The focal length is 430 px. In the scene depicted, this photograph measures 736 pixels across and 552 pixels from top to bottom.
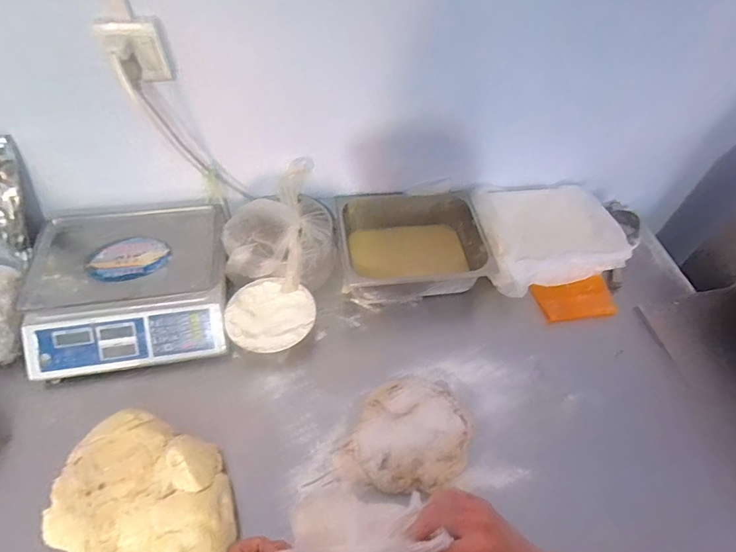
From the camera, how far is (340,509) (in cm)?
51.1

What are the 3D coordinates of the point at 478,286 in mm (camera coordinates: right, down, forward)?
(256, 24, 967)

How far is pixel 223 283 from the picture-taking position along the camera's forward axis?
89.2cm

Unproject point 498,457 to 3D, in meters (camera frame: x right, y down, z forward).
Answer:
(0.232, 0.320, 0.743)

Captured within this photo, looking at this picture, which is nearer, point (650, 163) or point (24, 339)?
point (24, 339)

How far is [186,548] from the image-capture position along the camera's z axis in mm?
622

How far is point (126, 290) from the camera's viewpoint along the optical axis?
812mm

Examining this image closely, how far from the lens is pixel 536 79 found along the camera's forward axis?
3.638ft

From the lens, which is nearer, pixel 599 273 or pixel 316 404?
pixel 316 404

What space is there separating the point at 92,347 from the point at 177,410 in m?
0.196

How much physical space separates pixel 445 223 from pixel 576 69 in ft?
1.621

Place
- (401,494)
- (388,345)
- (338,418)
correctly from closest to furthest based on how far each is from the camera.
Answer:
(401,494) < (338,418) < (388,345)

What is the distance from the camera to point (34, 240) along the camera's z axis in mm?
893

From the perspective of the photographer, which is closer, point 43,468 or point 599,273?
point 43,468

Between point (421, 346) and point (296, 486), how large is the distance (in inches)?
14.54

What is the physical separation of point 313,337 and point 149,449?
334 millimetres

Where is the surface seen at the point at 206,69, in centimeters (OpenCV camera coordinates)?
(-31.5, -40.8, 86.7)

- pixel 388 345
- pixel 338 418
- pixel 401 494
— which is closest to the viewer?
pixel 401 494

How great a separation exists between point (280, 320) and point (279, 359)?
0.078 metres

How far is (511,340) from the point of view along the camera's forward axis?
91.5 centimetres

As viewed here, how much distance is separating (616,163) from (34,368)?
4.423 ft

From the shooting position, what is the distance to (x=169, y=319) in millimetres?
826

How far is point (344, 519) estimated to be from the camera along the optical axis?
0.493m
